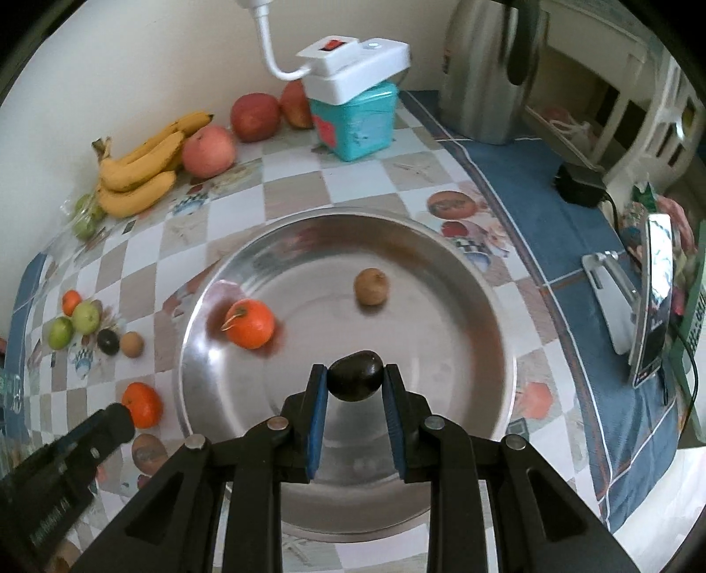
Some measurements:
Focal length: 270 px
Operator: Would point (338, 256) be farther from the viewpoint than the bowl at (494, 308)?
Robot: yes
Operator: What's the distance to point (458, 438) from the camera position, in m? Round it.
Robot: 0.07
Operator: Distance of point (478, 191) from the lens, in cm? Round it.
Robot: 25
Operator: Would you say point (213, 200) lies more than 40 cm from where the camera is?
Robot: no
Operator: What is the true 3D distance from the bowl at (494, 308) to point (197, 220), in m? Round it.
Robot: 0.30
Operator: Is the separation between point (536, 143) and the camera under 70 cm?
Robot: yes
